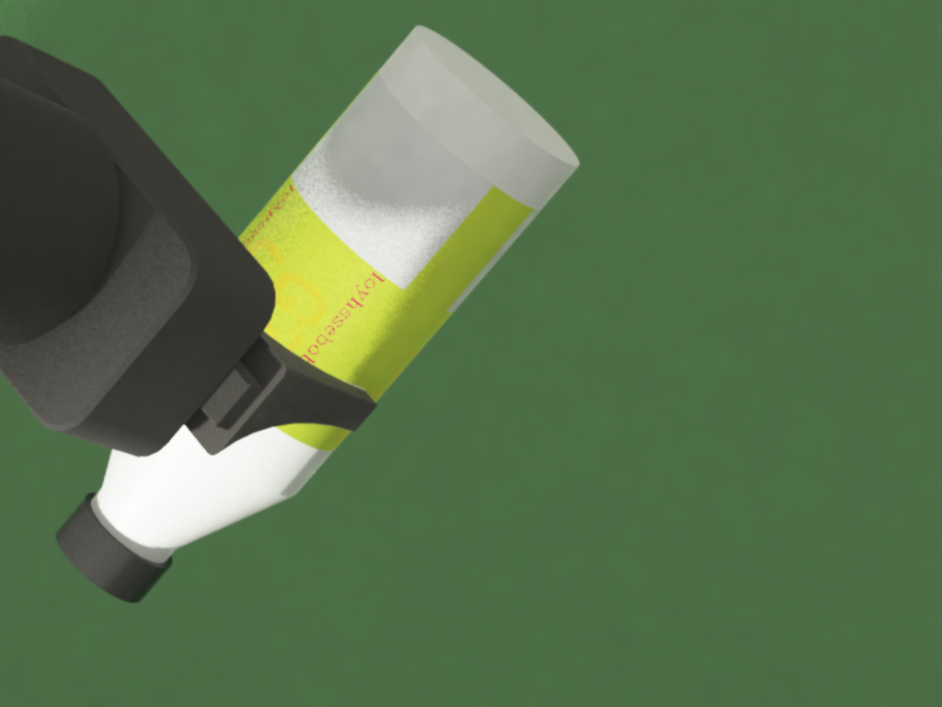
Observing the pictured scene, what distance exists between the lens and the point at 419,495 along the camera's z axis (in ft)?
6.42

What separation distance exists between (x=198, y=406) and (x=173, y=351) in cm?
2.5

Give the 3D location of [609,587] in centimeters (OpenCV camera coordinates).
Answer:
(8.4, 14.3, 192.9)

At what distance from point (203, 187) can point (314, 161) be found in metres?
1.20

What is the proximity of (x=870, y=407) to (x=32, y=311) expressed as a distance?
1.26 meters

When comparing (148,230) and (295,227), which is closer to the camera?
(148,230)

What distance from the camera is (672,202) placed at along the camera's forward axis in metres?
1.99

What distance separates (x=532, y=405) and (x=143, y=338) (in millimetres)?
1243

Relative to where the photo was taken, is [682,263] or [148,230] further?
[682,263]

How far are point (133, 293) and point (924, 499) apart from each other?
1.25 metres

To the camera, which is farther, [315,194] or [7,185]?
[315,194]

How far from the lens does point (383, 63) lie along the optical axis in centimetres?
202.7

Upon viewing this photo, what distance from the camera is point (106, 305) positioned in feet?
2.40

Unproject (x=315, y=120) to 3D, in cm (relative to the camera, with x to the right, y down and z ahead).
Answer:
(-10.0, -14.9, 202.2)

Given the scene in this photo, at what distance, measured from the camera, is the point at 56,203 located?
71.3 cm

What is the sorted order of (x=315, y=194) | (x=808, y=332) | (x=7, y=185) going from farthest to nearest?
(x=808, y=332) → (x=315, y=194) → (x=7, y=185)

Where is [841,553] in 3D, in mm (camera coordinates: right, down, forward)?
(225, 121, 1920)

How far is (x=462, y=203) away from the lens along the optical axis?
0.81m

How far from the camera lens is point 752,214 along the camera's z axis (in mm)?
1977

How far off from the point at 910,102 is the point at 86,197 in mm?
1319

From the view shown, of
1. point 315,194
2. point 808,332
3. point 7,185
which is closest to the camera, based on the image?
point 7,185

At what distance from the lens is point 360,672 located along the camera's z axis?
6.338 feet

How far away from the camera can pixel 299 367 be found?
78.1 cm
